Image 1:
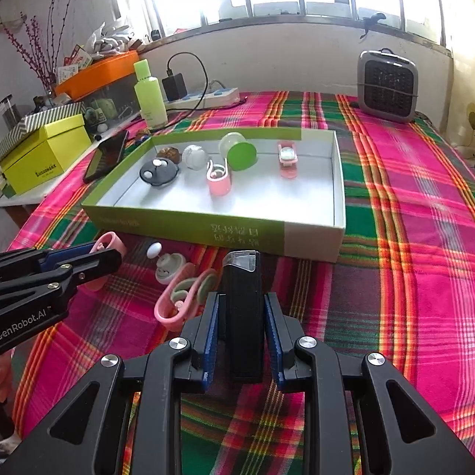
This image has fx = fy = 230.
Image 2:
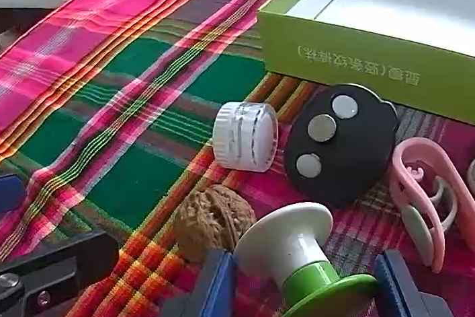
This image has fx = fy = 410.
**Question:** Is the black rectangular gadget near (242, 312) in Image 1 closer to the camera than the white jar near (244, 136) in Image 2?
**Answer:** Yep

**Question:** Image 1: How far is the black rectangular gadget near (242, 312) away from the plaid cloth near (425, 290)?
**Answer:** 0.135m

